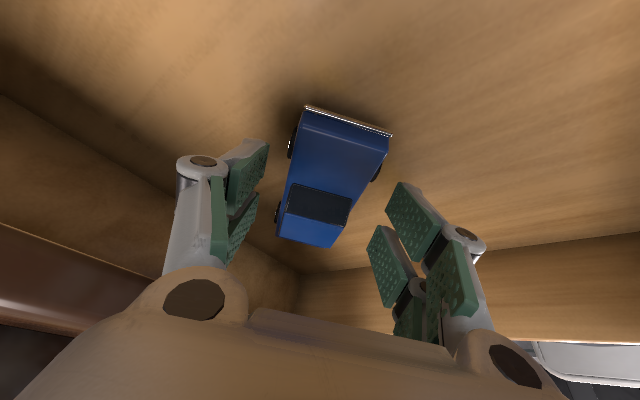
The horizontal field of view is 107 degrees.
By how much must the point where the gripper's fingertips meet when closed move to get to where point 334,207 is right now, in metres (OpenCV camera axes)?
(0.009, -0.002, 0.039)

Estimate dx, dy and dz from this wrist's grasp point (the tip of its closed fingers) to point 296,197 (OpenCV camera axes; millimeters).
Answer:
(-18, -9, 36)

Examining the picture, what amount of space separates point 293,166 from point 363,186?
4.8 centimetres

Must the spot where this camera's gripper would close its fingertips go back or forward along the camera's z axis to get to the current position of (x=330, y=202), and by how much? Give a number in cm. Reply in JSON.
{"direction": "forward", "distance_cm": 3.9}

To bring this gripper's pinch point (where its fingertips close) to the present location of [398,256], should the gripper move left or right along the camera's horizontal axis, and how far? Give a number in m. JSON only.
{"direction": "right", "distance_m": 0.038}

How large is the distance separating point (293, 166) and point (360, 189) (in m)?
0.047

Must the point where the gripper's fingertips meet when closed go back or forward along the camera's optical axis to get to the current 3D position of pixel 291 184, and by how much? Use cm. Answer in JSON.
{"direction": "forward", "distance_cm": 3.7}

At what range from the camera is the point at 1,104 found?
6.66 inches

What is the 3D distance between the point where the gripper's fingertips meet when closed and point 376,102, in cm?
7.1

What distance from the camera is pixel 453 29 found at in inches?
4.17

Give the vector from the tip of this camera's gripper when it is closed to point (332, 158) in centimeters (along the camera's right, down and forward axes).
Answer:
(0.6, -3.2, 1.4)

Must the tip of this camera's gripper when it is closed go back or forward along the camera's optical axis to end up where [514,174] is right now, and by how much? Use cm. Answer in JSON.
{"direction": "forward", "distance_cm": 3.5}

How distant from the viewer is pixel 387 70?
0.403 ft

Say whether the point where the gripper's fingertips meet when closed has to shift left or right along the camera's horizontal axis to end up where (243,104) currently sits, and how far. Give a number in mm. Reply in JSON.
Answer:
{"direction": "left", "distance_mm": 50}

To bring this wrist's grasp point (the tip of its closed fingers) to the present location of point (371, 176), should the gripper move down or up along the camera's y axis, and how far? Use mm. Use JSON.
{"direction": "up", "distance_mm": 22}

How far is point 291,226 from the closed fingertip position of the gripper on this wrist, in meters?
0.055

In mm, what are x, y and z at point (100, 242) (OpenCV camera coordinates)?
(-178, 34, 193)

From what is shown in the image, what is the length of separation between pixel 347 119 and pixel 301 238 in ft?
0.328

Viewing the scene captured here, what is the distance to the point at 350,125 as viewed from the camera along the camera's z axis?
0.136 m

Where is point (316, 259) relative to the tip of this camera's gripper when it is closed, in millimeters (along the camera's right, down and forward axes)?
(-6, 74, 194)
